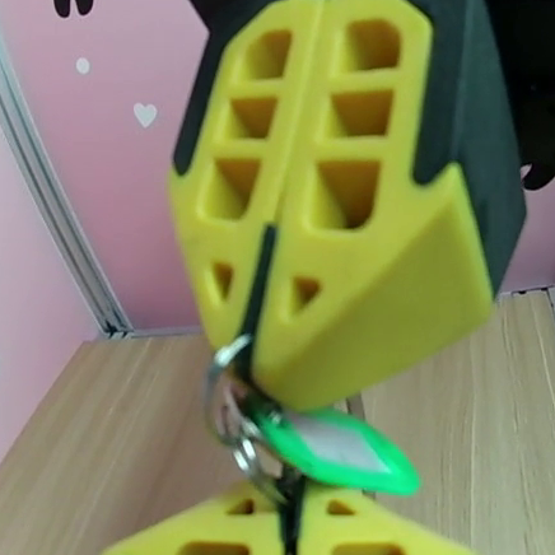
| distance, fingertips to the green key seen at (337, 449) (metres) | 0.016 |
